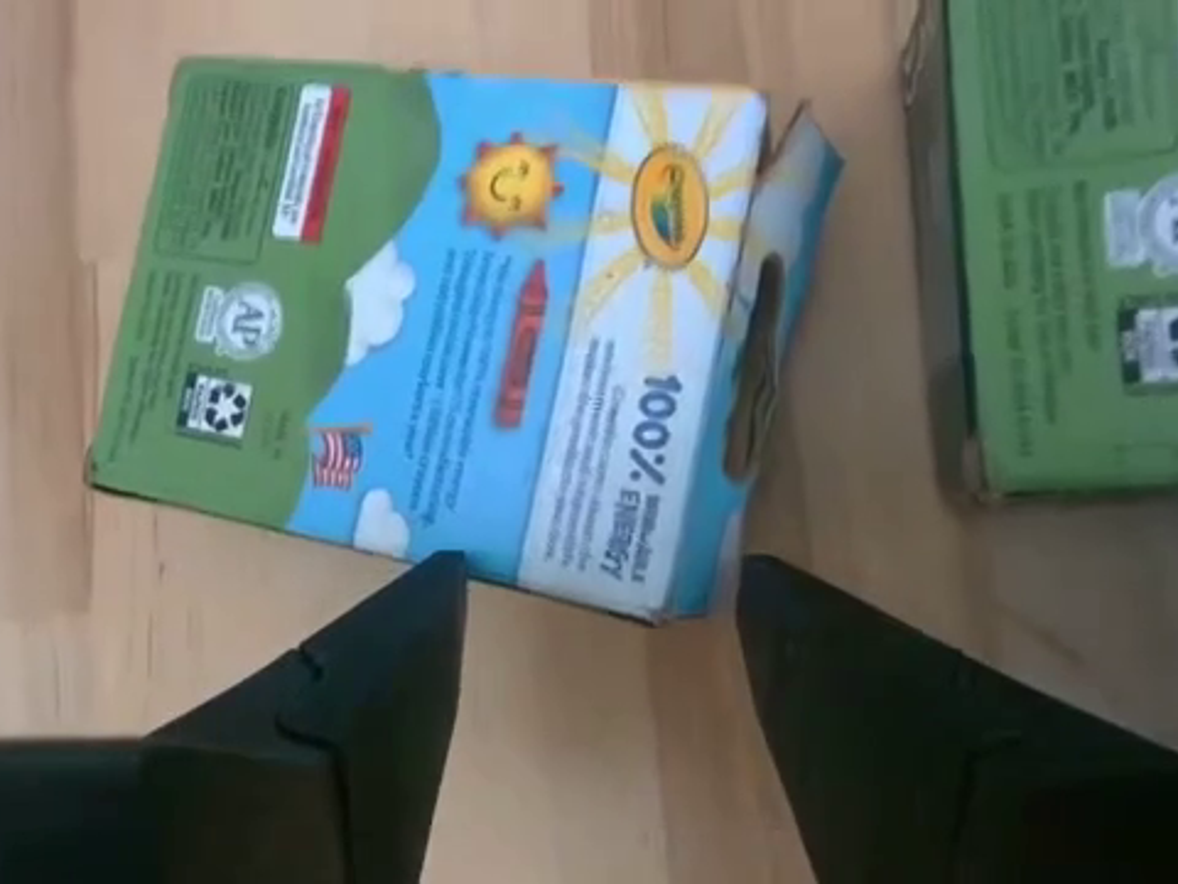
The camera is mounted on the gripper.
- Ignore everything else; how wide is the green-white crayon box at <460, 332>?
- 6.8 centimeters
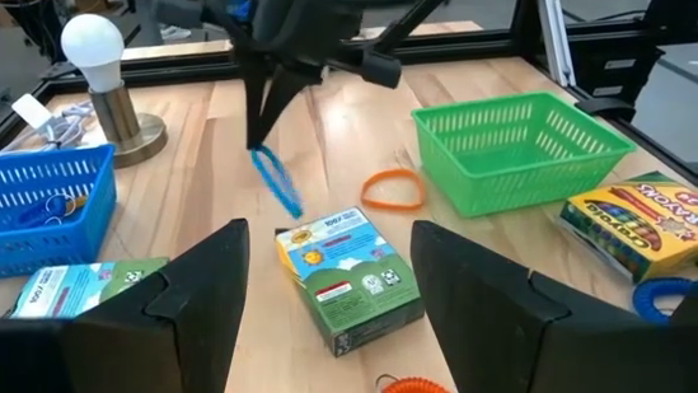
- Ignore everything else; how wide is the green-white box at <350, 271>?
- 7.5 centimeters
